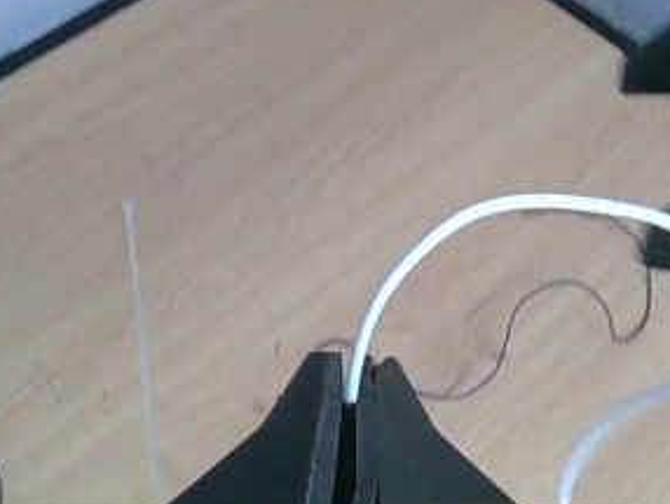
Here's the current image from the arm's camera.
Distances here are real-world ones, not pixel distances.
Measure point (160, 343) to point (50, 327), straight line. Tell me briefly. -> The Euclidean distance from point (160, 343) to point (50, 327) measures 76 millimeters.
Given point (268, 118) and point (315, 348), return the one closer to the camera. Answer in a sentence. -> The nearer to the camera, of point (268, 118) and point (315, 348), is point (315, 348).
So how far away from us is point (429, 195) in this picture? Tell me briefly. -> The depth of point (429, 195) is 700 millimeters.
Estimate depth: point (256, 216). Tell me briefly. -> The camera is separated from point (256, 216) by 682 millimeters.
Say the depth of point (614, 296). Tell me briefly. -> Point (614, 296) is at a depth of 660 millimeters.
